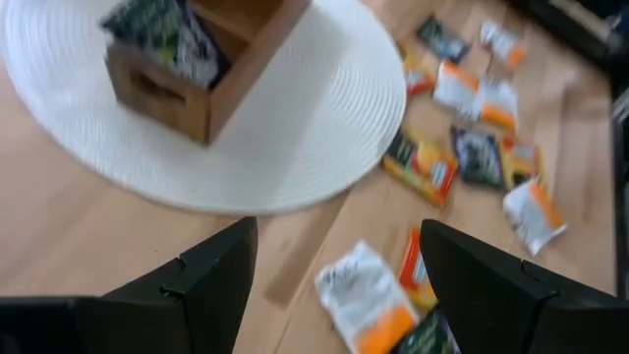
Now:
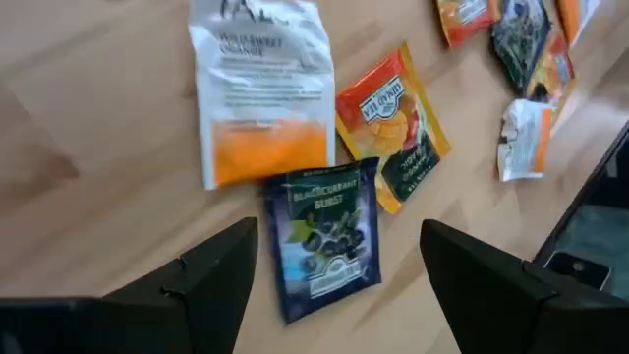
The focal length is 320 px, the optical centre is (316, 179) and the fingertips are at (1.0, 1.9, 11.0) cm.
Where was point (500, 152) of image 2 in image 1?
[519, 235]
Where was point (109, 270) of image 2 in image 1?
out of view
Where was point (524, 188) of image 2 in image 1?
[558, 245]
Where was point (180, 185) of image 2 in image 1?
out of view
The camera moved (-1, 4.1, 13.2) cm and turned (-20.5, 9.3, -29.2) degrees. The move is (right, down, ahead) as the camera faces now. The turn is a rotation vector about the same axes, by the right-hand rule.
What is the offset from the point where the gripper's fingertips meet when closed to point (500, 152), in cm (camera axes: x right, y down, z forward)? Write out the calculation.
Same point in image 1: (519, 235)
Lens distortion: small
Without the rotation = (519, 235) rotated by (20.5, -9.3, 29.2) degrees = (428, 194)
Shift in x = 428 - 500 = -72 px
Pixels from centre = 428 - 316 = 112 px
Depth = (focal length · move right - pixels from centre · move ahead) / shift = (320 · (-1) - 112 · 13.2) / (-72) = (-320 - 1478.4) / (-72) = -1798.4 / (-72) = 25.0 cm
Right of the camera = (x - centre x) · depth / focal length = (500 - 316) · 25.0 / 320 = 14.4 cm
Down from the camera = (y - centre y) · depth / focal length = (152 - 179) · 25.0 / 320 = -2.1 cm
From the fingertips = (right, down, depth) - fingertips = (14.4, -2.1, 25.0) - (1.0, 1.9, 11.0) = (13.4, -4.0, 14.0) cm
Is that point where the fingertips would close? no
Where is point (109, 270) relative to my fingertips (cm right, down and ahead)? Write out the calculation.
Same point in image 1: out of view, so can't triangulate
Estimated depth ≈ 11.6 cm
Right of the camera = (x - centre x) · depth / focal length = (109 - 316) · 11.6 / 320 = -7.5 cm
Down from the camera = (y - centre y) · depth / focal length = (270 - 179) · 11.6 / 320 = 3.3 cm
From the fingertips = (right, down, depth) - fingertips = (-7.5, 3.3, 11.6) - (1.0, 1.9, 11.0) = (-8.5, 1.4, 0.6) cm
Is that point where the fingertips would close? no
